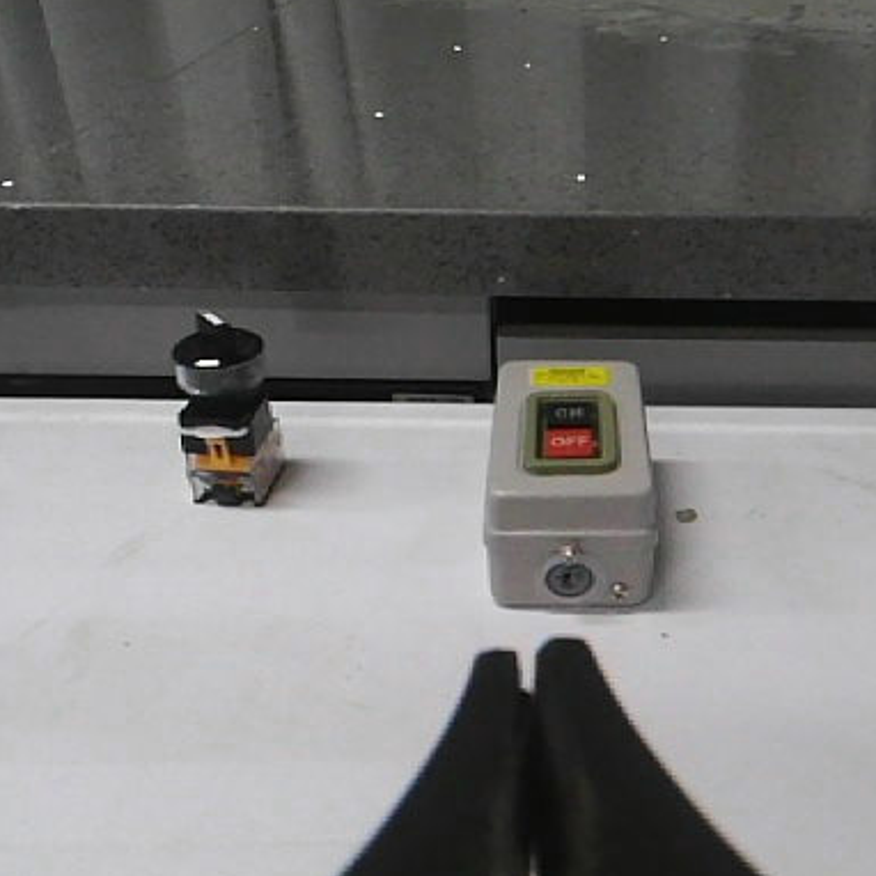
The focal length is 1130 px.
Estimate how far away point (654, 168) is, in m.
0.529
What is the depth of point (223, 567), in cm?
41.9
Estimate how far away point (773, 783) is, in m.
0.326
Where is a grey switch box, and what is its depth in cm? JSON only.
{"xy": [567, 494], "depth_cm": 37.0}
